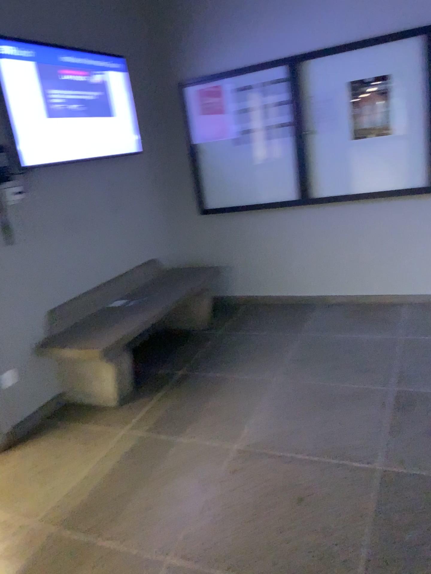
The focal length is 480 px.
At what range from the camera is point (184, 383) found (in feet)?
10.2

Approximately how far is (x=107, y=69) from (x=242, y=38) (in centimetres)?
114

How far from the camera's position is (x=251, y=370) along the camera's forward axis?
10.4 feet

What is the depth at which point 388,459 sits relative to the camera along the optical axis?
6.93 feet

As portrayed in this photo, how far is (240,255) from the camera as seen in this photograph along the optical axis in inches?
171

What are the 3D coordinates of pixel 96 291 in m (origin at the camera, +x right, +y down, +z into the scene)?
(-0.86, 0.08, 3.46)

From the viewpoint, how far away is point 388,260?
383 centimetres

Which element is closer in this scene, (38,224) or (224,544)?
(224,544)

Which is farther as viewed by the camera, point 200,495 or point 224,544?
point 200,495

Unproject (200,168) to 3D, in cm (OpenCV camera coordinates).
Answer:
(-13, -100, 421)

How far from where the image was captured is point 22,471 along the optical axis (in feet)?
8.03

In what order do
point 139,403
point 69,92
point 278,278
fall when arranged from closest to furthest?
point 139,403 < point 69,92 < point 278,278

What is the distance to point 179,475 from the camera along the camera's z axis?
2.22 m

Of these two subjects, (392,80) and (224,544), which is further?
(392,80)

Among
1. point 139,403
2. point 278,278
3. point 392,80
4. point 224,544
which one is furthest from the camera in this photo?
point 278,278

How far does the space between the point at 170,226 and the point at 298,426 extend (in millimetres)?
2432

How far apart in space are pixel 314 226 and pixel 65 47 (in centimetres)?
229

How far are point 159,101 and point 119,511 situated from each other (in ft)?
10.8

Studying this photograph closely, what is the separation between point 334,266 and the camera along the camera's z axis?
13.2 ft

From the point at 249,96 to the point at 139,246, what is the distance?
5.01 feet

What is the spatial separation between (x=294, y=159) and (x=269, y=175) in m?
0.24

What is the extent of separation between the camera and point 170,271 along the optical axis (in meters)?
4.18

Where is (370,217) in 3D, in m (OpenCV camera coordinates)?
(1.25, -0.51, 3.81)
